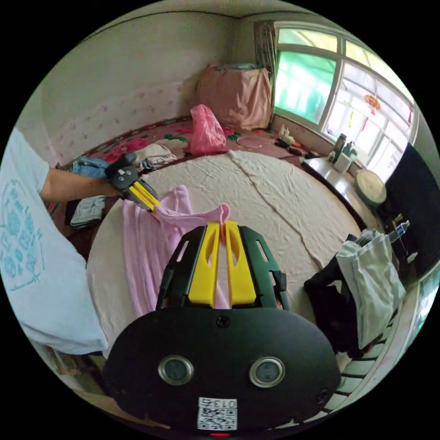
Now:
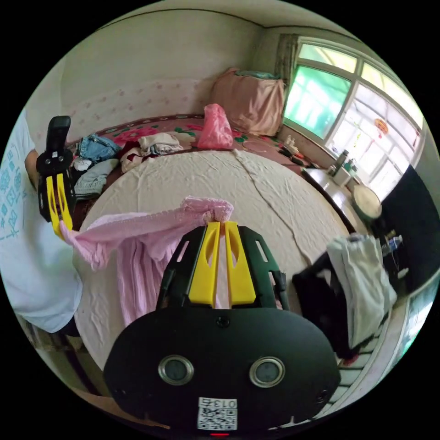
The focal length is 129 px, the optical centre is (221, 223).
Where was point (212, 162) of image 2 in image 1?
[209, 169]
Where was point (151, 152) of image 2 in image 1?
[144, 167]
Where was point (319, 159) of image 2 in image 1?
[317, 146]
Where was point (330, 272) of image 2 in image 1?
[341, 282]
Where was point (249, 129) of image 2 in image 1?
[240, 124]
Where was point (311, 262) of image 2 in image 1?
[322, 265]
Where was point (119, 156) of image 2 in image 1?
[112, 177]
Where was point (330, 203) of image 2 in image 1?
[334, 194]
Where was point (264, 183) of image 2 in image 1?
[265, 184]
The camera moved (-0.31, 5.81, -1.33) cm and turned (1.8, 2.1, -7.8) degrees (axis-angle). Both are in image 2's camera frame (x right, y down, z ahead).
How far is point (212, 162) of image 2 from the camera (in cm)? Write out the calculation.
Same point in image 1: (209, 169)
Lens distortion: too large to triangulate
Estimated depth: about 57.7 cm
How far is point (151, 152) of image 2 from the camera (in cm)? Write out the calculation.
Same point in image 1: (144, 167)
Lens distortion: too large to triangulate
Estimated depth: about 60.7 cm
